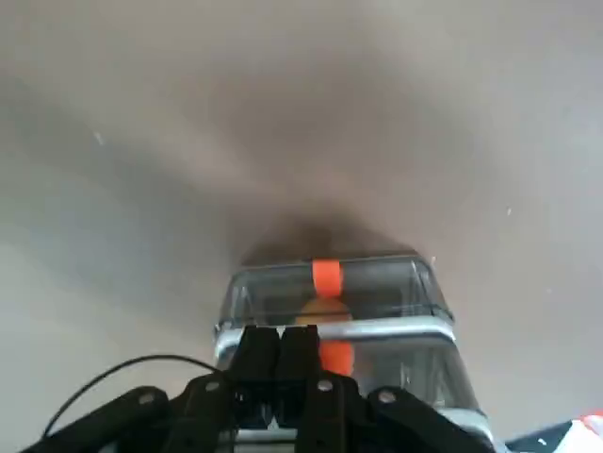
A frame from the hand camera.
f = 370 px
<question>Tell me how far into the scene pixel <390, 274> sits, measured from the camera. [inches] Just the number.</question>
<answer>9</answer>
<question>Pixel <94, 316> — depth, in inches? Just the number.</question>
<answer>11</answer>
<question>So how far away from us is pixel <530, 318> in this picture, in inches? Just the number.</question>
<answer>10</answer>
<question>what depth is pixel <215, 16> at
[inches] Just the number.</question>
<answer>6</answer>
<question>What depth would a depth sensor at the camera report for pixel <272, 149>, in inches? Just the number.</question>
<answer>7</answer>
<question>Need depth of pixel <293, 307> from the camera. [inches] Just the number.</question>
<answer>8</answer>
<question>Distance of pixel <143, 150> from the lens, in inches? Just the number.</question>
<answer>7</answer>
